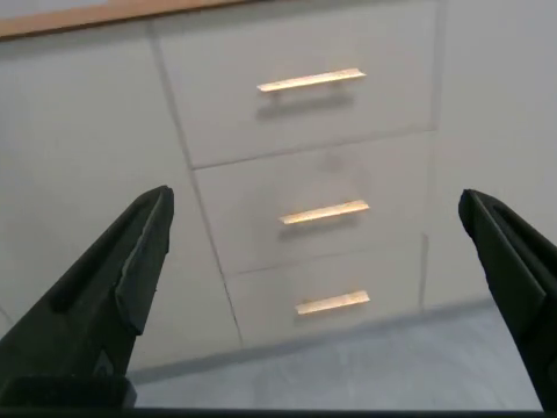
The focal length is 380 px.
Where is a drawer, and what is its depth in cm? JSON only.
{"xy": [243, 47], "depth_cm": 54.9}
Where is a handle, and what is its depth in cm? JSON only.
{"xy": [346, 74], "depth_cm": 59.0}
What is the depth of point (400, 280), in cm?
87.5
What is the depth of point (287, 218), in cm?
71.8
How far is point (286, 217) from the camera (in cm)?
72.0
